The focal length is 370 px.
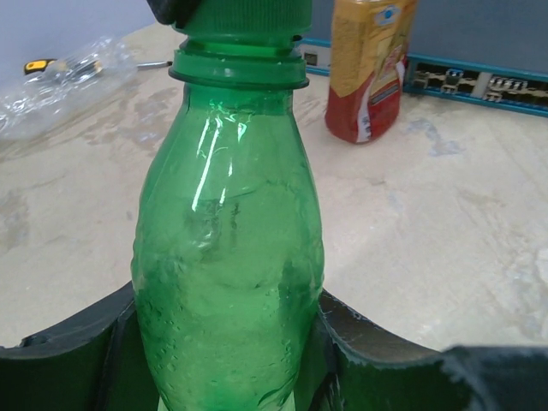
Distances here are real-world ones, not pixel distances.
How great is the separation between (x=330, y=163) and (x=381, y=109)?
6.9 centimetres

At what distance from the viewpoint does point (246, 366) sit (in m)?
0.090

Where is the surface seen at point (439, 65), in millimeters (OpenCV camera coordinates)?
(164, -139, 377)

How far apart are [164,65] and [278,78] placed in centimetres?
45.8

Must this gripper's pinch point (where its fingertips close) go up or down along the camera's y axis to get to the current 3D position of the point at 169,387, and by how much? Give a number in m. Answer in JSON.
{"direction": "down", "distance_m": 0.024}

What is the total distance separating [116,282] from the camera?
0.294 meters

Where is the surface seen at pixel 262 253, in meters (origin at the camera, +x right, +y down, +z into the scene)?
(-0.003, 0.011, 0.083)

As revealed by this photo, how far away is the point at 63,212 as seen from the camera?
34.2cm

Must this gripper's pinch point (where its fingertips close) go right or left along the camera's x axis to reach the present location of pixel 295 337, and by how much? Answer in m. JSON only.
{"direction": "right", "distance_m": 0.023}

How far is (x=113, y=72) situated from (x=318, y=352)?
1.582ft

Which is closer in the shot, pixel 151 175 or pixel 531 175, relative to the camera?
pixel 151 175

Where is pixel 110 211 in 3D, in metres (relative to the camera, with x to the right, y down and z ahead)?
(-0.155, 0.005, 0.339)

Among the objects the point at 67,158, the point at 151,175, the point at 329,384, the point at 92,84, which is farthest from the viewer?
the point at 92,84

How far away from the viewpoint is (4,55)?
0.471m

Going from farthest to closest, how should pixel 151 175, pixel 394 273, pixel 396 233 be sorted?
pixel 396 233
pixel 394 273
pixel 151 175

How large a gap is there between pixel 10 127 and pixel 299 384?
436mm

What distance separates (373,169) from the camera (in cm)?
34.9

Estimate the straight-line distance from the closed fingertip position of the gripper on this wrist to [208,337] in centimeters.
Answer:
6.1

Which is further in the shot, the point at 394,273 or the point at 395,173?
the point at 395,173

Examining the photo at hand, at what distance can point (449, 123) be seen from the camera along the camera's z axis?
37.8 centimetres

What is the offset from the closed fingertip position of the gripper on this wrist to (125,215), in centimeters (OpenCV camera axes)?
(-12.1, -1.6, 18.8)

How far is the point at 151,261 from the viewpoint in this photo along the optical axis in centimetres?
8.7

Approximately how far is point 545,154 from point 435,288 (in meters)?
0.178

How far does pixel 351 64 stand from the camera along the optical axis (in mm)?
302

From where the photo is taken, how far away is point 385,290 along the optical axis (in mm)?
277

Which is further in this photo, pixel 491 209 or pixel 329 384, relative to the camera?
pixel 491 209

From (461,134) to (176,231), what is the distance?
357mm
